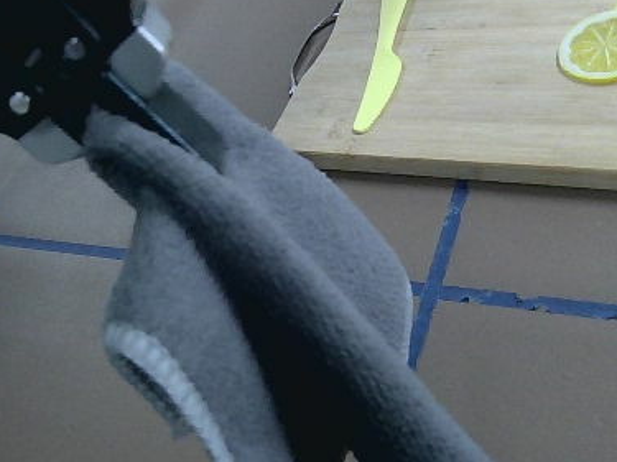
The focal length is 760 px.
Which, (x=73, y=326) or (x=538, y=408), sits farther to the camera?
(x=73, y=326)

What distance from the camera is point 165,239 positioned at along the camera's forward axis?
0.178 m

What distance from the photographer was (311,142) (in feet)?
1.765

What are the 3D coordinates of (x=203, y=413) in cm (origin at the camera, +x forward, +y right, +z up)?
(17.0, -2.4, -4.2)

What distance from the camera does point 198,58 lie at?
682 mm

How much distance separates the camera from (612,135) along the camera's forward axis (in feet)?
1.506

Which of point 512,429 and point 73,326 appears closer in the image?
point 512,429

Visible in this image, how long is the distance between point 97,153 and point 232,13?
55.9cm

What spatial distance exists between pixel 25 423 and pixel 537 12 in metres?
0.445

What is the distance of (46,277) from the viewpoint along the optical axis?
0.557 m

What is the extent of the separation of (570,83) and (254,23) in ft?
0.993

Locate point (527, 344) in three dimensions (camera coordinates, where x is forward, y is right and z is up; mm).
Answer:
(405, 114, -60)

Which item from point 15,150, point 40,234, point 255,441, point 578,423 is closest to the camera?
point 255,441

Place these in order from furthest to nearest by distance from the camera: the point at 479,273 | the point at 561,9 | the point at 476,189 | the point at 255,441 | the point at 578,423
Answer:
the point at 561,9 → the point at 476,189 → the point at 479,273 → the point at 578,423 → the point at 255,441

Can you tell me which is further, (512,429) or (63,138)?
(512,429)

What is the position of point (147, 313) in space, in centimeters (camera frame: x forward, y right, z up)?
(16.8, -3.6, -1.8)

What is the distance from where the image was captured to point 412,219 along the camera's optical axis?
485mm

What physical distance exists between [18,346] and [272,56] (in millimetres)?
313

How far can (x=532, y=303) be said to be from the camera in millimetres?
421

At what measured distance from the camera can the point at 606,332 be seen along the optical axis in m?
0.396

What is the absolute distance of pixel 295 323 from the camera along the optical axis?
0.182 metres

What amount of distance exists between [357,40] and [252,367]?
454mm

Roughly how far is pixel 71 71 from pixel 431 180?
354 mm
